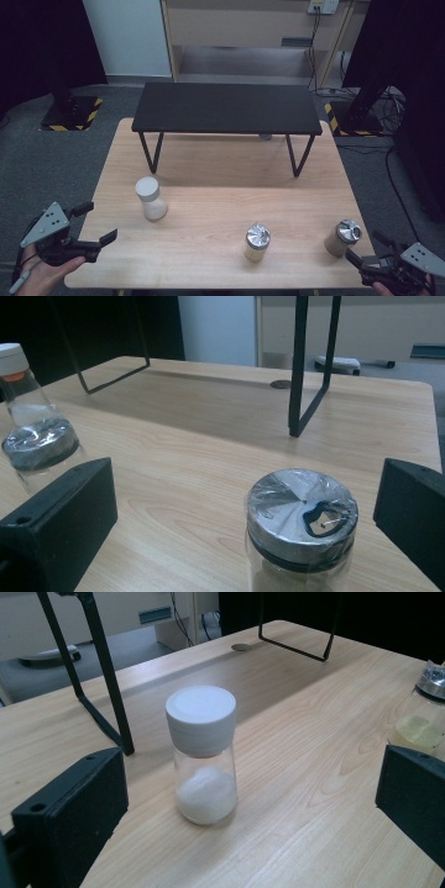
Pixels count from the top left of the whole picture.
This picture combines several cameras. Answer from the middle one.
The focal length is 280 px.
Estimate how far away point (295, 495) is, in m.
0.136
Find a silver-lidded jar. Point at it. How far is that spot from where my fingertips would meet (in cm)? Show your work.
Where the fingertips would meet: pixel (241, 466), depth: about 11.2 cm
Silver-lidded jar: pixel (301, 536), depth: about 12.0 cm
Forward = object depth - fingertip depth = 12.0 - 11.2 = 0.8 cm
Right of the fingertips: about 2.6 cm
Down from the fingertips: about 3.1 cm
Distance = sqrt(forward^2 + right^2 + down^2) = sqrt(0.8^2 + 2.6^2 + 3.1^2) = 4.1 cm
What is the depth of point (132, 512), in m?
0.320
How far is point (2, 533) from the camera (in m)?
0.057
